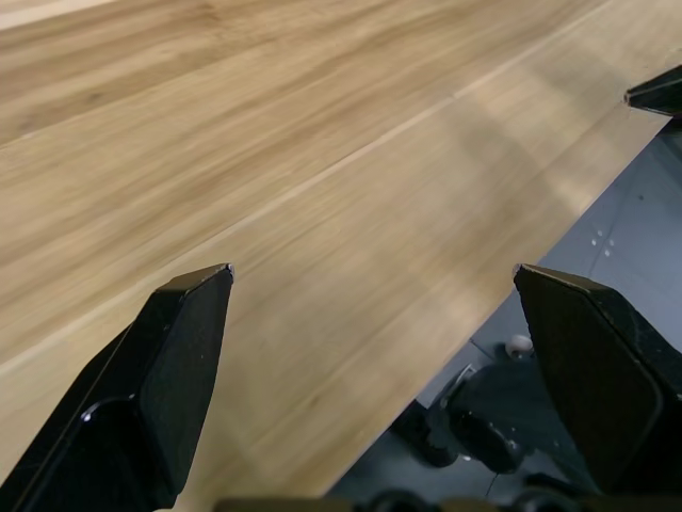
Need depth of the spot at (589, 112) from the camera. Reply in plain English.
The spot at (589, 112) has a depth from the camera of 29.0 cm.
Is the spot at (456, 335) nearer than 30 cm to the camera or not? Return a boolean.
True
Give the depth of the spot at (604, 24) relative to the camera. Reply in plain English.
Along the camera's viewing axis, the spot at (604, 24) is 34.3 cm out.
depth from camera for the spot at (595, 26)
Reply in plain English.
The z-distance from the camera to the spot at (595, 26) is 33.7 cm.
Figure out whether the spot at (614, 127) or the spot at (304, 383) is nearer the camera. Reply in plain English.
When the spot at (304, 383) and the spot at (614, 127) are compared by distance to the camera, the closer is the spot at (304, 383).
